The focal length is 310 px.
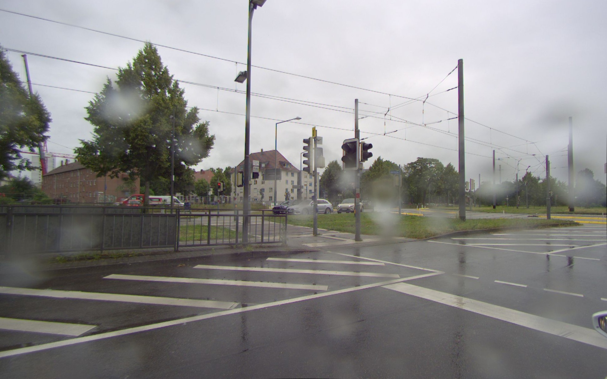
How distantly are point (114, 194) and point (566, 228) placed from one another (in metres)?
84.2

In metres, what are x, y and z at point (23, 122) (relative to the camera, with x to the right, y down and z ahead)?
(-20.62, -4.89, 22.74)

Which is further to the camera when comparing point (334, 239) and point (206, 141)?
point (206, 141)

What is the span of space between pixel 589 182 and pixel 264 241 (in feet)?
298

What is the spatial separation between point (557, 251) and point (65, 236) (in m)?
11.3

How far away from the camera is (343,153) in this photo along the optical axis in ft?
32.6

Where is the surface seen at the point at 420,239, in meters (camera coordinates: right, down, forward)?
(3.78, 1.52, 10.24)

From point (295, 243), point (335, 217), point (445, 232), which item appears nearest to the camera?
point (295, 243)

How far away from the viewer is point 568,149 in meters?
29.3

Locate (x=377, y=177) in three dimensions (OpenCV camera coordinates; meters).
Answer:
(16.91, -3.29, 73.55)

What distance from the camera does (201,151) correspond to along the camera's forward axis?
99.2ft

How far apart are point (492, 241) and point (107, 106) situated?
90.0 ft

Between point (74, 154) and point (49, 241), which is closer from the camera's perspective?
point (49, 241)

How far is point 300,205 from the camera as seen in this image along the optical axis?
25742 mm

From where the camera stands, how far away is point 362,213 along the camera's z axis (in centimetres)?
2373

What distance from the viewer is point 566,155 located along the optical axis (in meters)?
29.3

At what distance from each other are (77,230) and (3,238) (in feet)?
3.53

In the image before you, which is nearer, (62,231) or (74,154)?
(62,231)

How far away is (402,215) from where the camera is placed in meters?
22.4

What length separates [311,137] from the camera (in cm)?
1233

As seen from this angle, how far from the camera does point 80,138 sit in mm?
26046

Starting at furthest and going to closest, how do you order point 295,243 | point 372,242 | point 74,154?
1. point 74,154
2. point 372,242
3. point 295,243

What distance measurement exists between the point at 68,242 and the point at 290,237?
6114 mm
